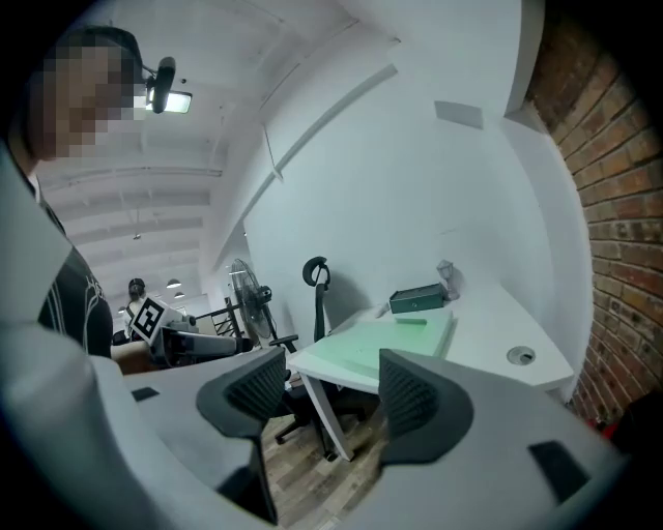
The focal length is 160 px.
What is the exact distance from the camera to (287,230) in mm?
1338

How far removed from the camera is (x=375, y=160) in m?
0.765

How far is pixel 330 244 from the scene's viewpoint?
1064mm

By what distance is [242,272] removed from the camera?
4.204 ft

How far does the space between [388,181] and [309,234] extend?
67.6cm

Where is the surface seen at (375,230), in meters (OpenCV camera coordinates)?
(0.246, -0.213, 0.849)

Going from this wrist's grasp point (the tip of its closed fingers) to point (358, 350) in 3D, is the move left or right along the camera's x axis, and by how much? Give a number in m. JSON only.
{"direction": "right", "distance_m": 0.100}

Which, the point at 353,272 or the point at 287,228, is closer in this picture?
the point at 353,272

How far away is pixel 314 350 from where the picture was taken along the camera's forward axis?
59.9 centimetres

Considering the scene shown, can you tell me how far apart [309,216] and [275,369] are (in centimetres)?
116.5

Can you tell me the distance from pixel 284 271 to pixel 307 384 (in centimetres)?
108.8

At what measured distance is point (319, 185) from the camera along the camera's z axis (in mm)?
1037

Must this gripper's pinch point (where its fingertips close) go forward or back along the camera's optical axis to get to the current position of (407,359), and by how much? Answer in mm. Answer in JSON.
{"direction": "back", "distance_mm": 38}

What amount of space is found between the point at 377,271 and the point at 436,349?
60.7cm

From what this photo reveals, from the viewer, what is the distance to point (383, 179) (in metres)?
0.762

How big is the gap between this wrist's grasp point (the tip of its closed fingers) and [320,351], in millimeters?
551

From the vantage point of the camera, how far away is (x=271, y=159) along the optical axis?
1.237 metres

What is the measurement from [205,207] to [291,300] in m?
3.219

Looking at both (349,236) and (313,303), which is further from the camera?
(313,303)

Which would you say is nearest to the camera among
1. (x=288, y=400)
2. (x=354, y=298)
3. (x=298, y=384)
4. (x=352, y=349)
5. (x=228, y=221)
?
(x=352, y=349)

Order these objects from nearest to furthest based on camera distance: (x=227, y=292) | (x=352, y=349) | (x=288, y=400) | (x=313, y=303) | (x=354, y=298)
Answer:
1. (x=352, y=349)
2. (x=288, y=400)
3. (x=354, y=298)
4. (x=313, y=303)
5. (x=227, y=292)

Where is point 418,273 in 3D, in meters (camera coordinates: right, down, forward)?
(0.443, 0.031, 0.743)

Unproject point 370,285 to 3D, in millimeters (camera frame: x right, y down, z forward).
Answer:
(233, 106, 928)

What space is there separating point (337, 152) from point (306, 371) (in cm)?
120.6

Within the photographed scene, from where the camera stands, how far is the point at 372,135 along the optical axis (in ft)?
2.415

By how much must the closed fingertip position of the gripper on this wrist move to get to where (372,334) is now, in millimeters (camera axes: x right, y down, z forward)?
(168, 215, 477)
